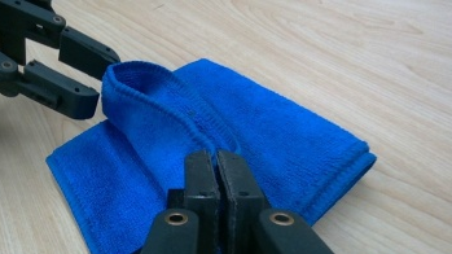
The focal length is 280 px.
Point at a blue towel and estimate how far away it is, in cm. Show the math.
Location: (187, 99)
Edge pixels: (53, 174), (328, 122)
Apparent size = √((328 − 53)² + (174 − 122)²) = 280 px
Physical size ≈ 17.2 cm
Distance from the camera = focal length × physical size / apparent size = 280 × 17.2 / 280 = 17.2 cm
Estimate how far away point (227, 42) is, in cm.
27.6
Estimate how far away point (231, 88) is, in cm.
20.0
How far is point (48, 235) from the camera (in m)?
0.17
